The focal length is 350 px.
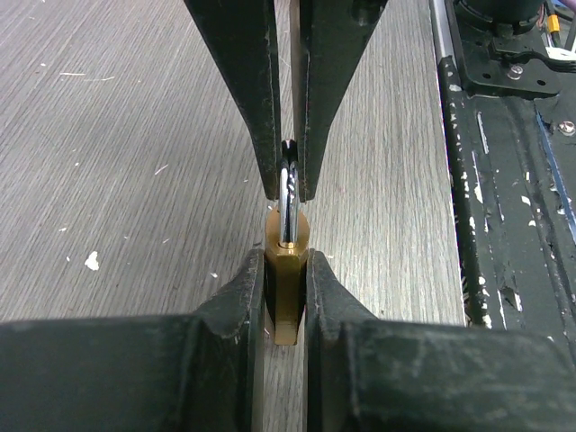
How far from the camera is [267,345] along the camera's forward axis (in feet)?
0.537

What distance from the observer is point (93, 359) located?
3.2 cm

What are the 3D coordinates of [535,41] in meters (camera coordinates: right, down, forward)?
(0.201, -0.143, 0.285)

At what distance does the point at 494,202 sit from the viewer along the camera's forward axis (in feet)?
0.697

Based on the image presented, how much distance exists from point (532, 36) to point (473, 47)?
5.5 centimetres

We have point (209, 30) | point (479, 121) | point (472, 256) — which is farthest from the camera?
point (479, 121)

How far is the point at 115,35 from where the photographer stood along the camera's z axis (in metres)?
0.276

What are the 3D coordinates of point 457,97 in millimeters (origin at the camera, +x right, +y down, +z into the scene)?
(125, -88, 259)

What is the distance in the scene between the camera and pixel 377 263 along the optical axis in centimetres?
18.8

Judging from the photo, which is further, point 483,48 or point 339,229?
point 483,48

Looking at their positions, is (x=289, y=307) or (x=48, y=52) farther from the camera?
(x=48, y=52)

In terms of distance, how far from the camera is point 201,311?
0.271 feet

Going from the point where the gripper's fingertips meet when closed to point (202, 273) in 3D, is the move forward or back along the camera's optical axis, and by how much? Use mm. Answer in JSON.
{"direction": "forward", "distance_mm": 31}

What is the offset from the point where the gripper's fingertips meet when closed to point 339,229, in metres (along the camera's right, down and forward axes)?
(0.031, -0.010, 0.048)

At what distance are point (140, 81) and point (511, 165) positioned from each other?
26.0 centimetres

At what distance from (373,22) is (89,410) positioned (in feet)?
0.292

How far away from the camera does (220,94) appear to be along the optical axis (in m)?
0.248

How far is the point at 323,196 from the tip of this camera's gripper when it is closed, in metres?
0.069

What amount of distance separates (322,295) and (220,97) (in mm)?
193

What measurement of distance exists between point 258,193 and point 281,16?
8.25 inches

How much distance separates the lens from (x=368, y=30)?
83mm

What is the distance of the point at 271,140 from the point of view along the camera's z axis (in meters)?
0.110

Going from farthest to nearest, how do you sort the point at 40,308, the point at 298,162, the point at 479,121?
the point at 479,121 → the point at 40,308 → the point at 298,162

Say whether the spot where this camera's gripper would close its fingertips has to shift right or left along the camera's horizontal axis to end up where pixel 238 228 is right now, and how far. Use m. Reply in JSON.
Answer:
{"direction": "left", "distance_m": 0.025}

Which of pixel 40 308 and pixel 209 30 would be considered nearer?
pixel 209 30

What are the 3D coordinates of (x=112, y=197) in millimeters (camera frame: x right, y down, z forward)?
(-101, -11, 200)
